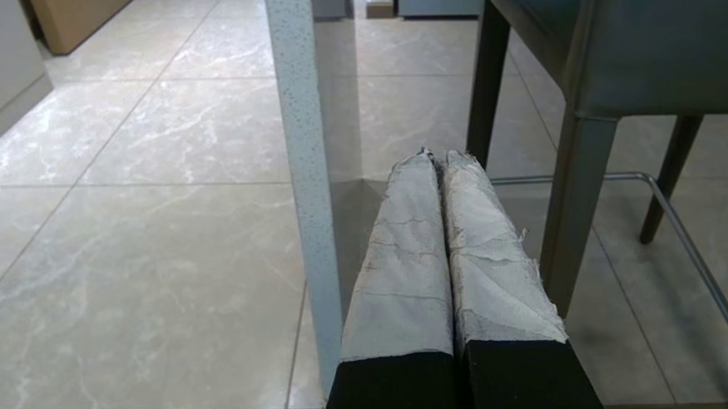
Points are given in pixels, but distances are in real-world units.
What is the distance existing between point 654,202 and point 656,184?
0.165 feet

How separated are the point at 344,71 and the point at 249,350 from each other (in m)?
0.50

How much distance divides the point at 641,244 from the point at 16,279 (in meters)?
1.25

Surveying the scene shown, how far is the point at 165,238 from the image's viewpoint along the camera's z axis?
1150mm

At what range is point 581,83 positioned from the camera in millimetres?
453

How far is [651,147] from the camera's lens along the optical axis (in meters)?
1.38

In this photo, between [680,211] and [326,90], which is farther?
[680,211]

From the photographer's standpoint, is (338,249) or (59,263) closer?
(338,249)

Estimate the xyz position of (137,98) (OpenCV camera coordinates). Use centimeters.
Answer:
(-69.0, -32.5, 167.5)

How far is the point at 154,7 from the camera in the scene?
2384 mm

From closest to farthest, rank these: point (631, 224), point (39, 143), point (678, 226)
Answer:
point (678, 226)
point (631, 224)
point (39, 143)

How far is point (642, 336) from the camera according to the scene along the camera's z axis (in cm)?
91.8

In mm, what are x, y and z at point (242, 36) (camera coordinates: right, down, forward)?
(-461, -643, 2071)

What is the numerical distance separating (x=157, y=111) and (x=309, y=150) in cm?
120.1

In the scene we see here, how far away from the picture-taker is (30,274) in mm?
1078

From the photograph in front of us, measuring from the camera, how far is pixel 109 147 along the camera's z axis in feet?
4.77

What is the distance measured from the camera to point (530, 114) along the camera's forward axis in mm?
1537

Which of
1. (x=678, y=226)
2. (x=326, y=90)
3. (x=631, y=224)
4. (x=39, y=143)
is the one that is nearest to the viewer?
(x=326, y=90)

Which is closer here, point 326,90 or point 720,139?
point 326,90

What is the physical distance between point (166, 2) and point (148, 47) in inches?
20.76

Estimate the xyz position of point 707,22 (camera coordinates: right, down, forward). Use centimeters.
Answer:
(27.2, -14.4, 41.2)

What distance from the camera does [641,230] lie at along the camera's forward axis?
1.13 m

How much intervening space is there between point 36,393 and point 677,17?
991 mm
